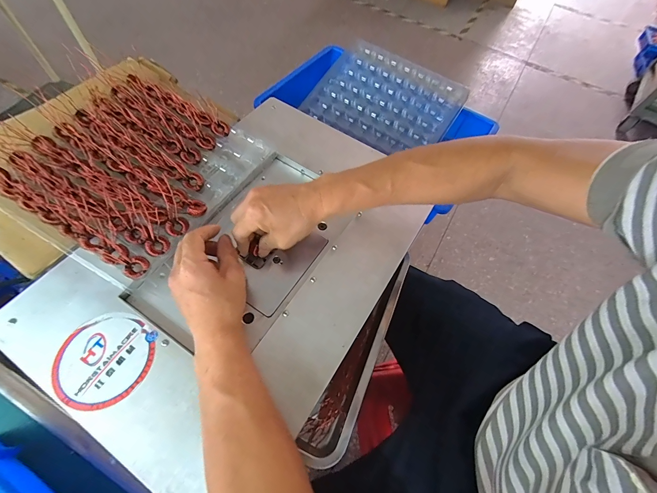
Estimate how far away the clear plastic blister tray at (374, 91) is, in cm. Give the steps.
Opposite edges: (327, 70), (446, 131)
Real size ≈ 28.5 cm
Size in pixels = √((446 − 327)² + (131 − 70)²) = 134 px
Focal length ≈ 300 px
Depth = focal length × real size / size in pixels = 300 × 28.5 / 134 = 63.8 cm
